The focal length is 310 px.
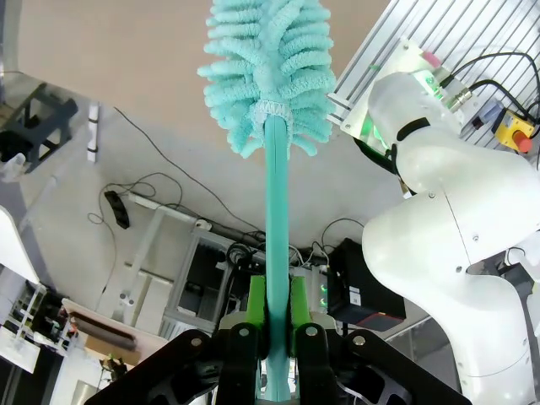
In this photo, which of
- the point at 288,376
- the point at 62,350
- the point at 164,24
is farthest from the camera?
the point at 62,350

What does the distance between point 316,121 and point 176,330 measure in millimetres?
1738

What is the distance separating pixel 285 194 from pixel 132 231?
2.388m

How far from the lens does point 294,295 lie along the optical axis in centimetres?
12.9

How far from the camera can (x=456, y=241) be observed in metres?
0.297

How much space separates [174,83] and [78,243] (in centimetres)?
271.1

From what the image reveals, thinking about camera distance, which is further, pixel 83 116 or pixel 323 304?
pixel 323 304

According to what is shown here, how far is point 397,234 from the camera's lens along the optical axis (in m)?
0.341

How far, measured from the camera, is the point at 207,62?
430 millimetres

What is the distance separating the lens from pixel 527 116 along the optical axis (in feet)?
1.706

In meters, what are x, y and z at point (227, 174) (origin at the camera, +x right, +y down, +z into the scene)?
(-0.264, -0.192, 1.723)

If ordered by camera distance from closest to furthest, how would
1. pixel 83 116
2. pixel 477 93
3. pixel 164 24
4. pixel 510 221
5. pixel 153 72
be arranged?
pixel 510 221 → pixel 164 24 → pixel 153 72 → pixel 477 93 → pixel 83 116

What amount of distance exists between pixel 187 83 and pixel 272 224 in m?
0.411

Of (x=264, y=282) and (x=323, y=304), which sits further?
(x=323, y=304)

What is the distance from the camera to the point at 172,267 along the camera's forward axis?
252.2cm

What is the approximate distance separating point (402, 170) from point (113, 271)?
3.048m

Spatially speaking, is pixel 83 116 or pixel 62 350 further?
pixel 62 350

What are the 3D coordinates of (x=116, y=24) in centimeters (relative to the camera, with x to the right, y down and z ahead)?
(-25.0, -29.2, 38.1)

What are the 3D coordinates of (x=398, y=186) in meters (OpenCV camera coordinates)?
(0.709, -0.125, 1.645)

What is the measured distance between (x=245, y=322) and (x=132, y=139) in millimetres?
1751

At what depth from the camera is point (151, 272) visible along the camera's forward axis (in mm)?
2647

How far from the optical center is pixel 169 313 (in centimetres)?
151.6

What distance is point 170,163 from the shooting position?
67.27 inches
